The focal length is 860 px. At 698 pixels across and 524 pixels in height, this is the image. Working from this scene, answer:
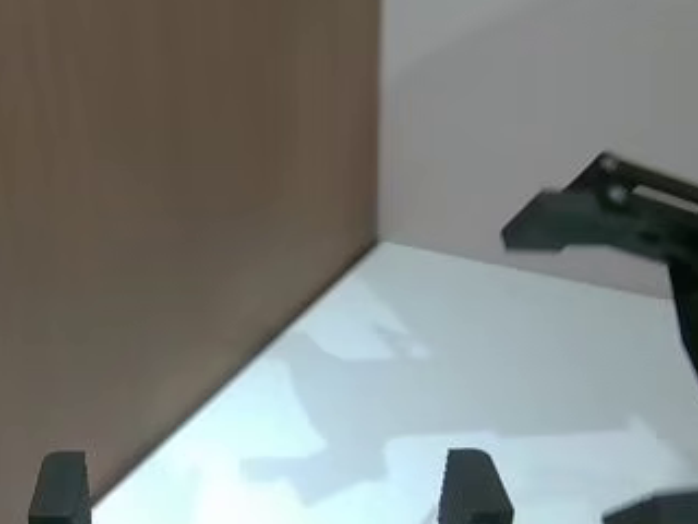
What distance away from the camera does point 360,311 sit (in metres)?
0.700

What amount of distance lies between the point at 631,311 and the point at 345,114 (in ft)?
0.895

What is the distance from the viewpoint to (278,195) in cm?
62.2

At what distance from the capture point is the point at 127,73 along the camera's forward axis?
447 millimetres

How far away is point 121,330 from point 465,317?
0.303m

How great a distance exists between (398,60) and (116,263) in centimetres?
34.4

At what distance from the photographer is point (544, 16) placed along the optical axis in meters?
0.659

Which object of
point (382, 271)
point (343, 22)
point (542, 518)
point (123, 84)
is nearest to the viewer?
point (123, 84)

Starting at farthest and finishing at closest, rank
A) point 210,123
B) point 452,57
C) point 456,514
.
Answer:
point 452,57 → point 210,123 → point 456,514

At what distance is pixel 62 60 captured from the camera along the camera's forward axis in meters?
0.402

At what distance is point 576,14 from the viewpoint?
2.128ft

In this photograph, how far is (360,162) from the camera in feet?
2.428

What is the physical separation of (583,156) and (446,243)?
5.69 inches

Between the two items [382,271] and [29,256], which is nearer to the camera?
[29,256]

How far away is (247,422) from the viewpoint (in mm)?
566

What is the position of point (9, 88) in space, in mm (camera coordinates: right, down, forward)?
(-153, -79, 375)

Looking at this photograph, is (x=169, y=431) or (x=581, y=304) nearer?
(x=169, y=431)

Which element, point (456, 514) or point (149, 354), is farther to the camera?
point (149, 354)

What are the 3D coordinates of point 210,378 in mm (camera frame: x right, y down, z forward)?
(-97, 82, 591)

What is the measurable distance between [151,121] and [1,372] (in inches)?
6.35

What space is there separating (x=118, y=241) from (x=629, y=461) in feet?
1.094

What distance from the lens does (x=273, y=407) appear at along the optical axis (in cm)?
58.2

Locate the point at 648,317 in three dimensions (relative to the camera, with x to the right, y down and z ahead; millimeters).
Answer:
(229, 44, 696)
